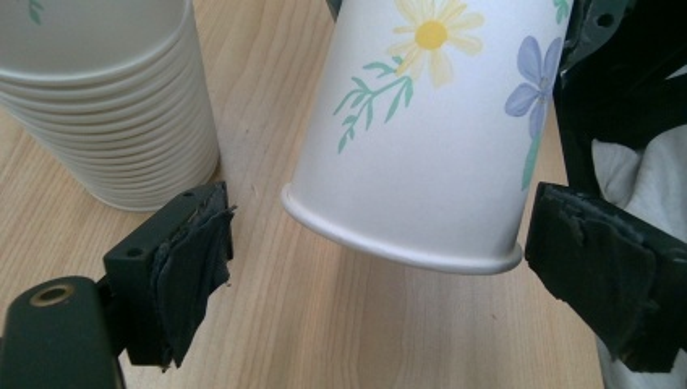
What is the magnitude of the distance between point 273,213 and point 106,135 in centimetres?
8.9

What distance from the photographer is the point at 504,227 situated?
8.8cm

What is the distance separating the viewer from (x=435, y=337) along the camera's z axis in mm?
182

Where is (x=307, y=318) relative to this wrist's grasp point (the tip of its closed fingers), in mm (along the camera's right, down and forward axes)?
(-28, 54, 60)

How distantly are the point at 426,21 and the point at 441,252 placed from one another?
0.053 meters

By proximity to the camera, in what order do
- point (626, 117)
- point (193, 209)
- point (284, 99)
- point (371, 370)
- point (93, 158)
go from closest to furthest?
1. point (193, 209)
2. point (93, 158)
3. point (371, 370)
4. point (284, 99)
5. point (626, 117)

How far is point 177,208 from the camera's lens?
8.2 centimetres

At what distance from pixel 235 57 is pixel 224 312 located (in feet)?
0.543

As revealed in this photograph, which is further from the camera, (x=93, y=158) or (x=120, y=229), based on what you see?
(x=120, y=229)

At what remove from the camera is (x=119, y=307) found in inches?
2.52

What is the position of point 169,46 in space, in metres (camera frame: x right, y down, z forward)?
(-0.058, -0.049, 0.115)

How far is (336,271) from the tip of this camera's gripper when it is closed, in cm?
8.2

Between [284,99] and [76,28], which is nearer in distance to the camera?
[76,28]

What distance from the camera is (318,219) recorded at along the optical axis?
0.308ft

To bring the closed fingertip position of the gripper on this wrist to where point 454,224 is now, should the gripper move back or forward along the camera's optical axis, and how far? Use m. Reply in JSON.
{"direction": "back", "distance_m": 0.026}

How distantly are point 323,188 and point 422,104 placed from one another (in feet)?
0.104

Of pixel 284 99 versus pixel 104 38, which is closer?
pixel 104 38

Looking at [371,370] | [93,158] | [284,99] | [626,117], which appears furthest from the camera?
[626,117]

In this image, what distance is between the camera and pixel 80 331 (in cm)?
5.3

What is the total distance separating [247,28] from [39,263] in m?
0.190

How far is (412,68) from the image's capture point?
0.083 meters

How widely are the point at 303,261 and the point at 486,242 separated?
114mm

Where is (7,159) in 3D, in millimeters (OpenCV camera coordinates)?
(-173, -18, 179)

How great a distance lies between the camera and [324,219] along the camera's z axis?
0.306ft

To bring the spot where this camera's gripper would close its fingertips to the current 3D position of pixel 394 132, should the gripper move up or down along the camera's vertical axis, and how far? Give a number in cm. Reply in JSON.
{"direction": "up", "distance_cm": 2.3}

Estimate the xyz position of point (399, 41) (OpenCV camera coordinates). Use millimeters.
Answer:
(13, -35, 79)

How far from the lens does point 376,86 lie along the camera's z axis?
0.086 metres
